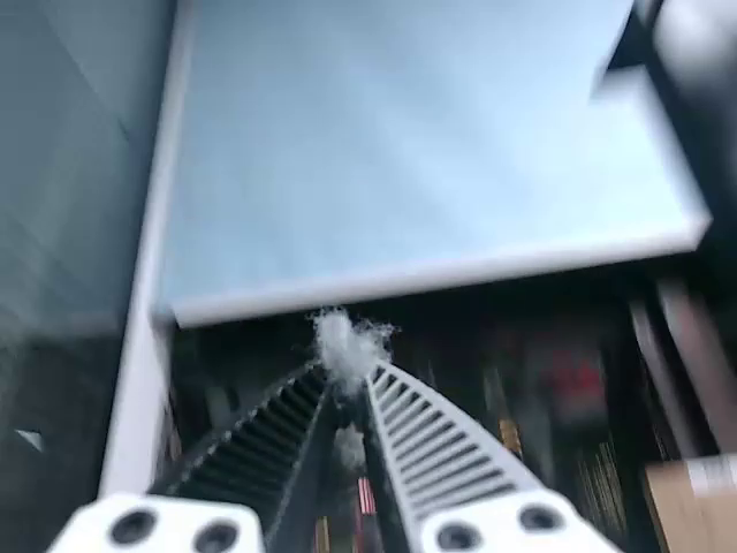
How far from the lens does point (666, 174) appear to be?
0.914m

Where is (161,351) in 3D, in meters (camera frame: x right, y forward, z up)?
(-0.396, 0.990, -0.143)

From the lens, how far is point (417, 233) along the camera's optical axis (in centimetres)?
97.4

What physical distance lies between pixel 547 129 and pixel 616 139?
0.403 ft

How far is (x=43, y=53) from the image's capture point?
869mm

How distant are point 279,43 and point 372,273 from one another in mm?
623

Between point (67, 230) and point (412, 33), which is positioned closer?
point (67, 230)

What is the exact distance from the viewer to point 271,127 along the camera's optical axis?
112.0cm

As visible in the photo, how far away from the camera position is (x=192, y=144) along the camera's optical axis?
1.140 meters

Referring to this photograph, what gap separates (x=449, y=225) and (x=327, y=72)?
1.526 ft

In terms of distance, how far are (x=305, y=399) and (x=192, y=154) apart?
1.122 metres

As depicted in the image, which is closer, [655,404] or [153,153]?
[655,404]

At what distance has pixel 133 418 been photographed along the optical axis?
90.2 centimetres

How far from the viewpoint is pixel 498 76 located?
1056 mm

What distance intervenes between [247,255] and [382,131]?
372 millimetres

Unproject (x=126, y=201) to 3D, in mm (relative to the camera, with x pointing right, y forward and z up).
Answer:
(-474, 1015, 147)

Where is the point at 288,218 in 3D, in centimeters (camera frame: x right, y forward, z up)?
(-16.3, 103.5, 11.6)

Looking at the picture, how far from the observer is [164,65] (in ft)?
3.992

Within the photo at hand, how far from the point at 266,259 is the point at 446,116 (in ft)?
1.505

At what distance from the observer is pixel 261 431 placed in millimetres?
99
